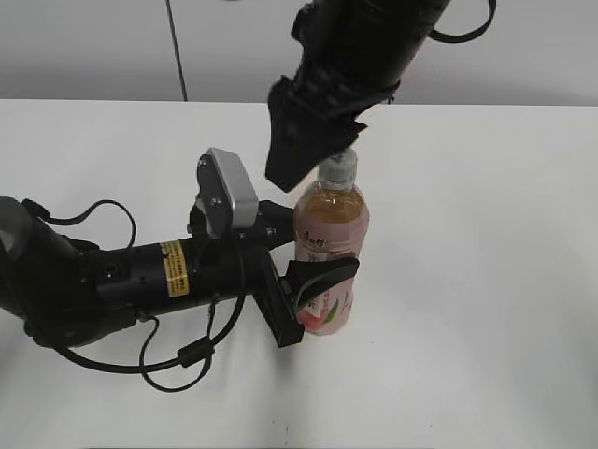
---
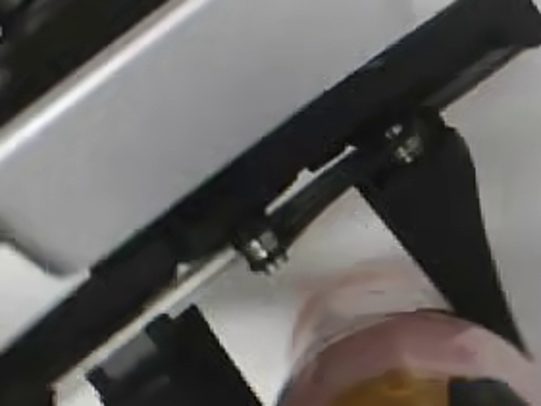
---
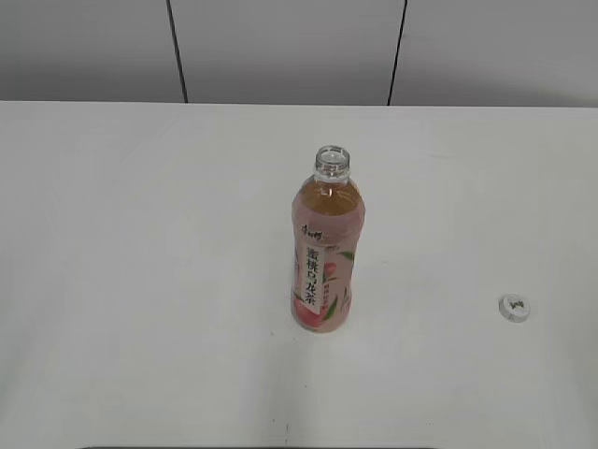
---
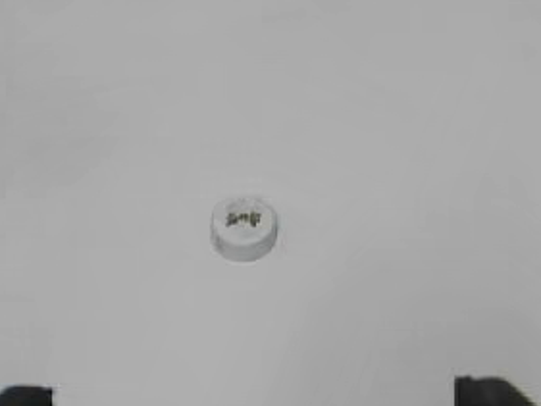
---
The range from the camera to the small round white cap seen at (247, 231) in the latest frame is 0.418 metres.
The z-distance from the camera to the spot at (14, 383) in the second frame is 0.198 metres.
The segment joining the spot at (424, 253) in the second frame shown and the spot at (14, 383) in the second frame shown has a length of 0.090 metres.
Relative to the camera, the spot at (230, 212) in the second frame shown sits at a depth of 0.182 metres.
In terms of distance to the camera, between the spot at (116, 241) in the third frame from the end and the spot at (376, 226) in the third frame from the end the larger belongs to the spot at (376, 226) in the third frame from the end.
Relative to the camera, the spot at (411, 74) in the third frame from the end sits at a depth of 0.184 metres.
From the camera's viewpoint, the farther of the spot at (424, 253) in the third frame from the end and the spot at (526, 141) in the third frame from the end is the spot at (526, 141) in the third frame from the end.
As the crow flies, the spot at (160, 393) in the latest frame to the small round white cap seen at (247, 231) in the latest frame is 0.083 metres.
